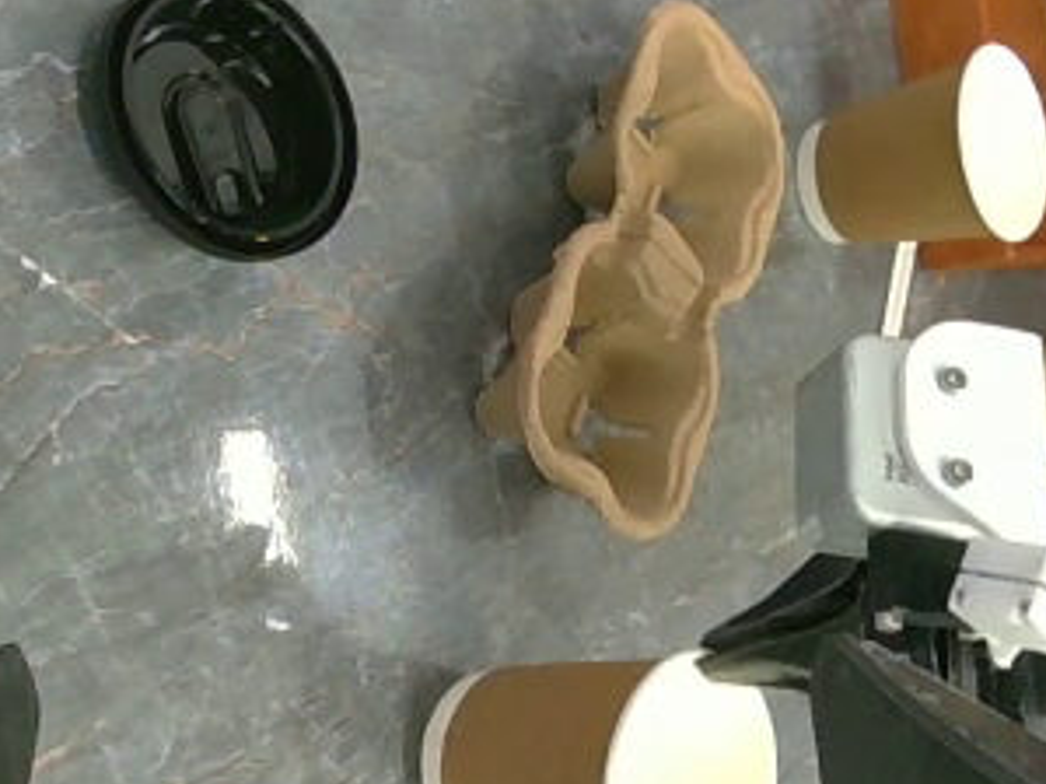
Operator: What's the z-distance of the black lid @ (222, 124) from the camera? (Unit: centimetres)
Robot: Approx. 42.6 cm
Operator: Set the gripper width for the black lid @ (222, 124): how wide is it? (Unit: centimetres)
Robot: Approx. 8.8 cm
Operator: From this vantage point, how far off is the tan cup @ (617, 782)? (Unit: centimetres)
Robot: Approx. 40.2 cm
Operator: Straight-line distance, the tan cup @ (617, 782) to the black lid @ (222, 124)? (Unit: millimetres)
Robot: Approx. 234 mm
